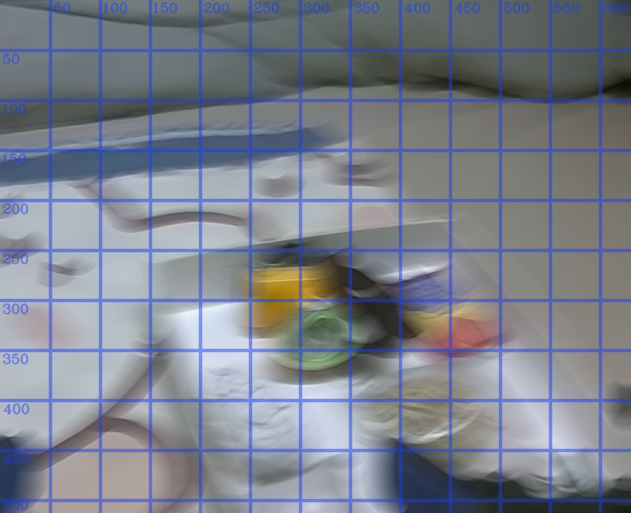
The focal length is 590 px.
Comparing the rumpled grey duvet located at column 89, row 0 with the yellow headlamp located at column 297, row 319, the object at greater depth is the rumpled grey duvet.
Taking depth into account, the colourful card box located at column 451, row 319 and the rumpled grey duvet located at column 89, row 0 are 20.8 in apart.
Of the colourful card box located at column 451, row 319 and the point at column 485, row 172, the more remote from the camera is the point at column 485, row 172.
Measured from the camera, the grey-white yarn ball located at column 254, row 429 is 12.6 in away.
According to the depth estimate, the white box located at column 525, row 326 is 17.6 in from the camera.
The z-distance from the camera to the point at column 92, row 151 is 21.5 in.
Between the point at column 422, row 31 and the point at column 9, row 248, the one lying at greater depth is the point at column 422, row 31.
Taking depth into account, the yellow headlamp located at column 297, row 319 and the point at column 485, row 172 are 17.5 in apart.
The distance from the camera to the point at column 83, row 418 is 13.2 in.
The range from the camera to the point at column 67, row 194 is 18.1 in.
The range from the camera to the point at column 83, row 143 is 22.0 in.
